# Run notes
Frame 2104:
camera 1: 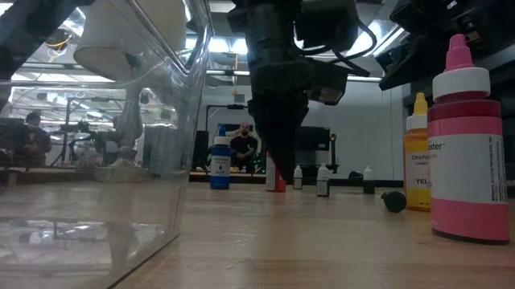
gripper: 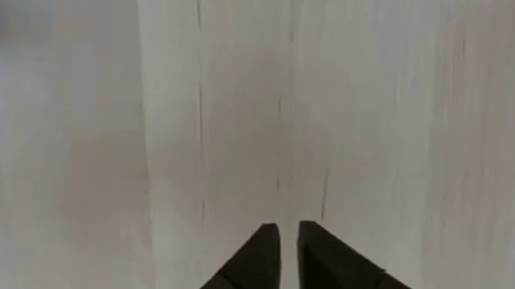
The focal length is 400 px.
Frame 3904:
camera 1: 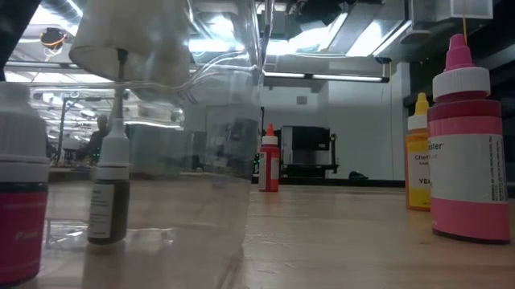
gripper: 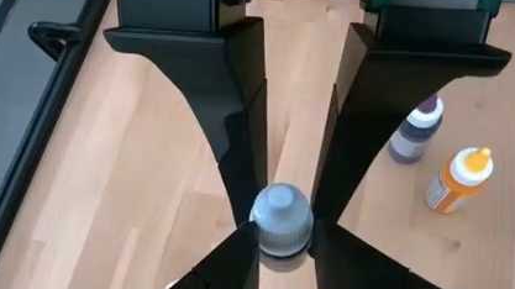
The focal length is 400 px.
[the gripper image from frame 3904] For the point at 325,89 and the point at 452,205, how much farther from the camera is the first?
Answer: About 10.2 cm.
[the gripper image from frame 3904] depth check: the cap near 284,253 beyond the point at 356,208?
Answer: No.
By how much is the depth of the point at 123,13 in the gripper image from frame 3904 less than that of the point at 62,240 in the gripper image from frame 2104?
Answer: 3.6 cm.
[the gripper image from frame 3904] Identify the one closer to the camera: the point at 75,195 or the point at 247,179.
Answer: The point at 247,179.
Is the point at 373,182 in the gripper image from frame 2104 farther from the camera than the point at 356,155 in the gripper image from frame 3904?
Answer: Yes.
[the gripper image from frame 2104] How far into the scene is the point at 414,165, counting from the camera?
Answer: About 13.6 cm.
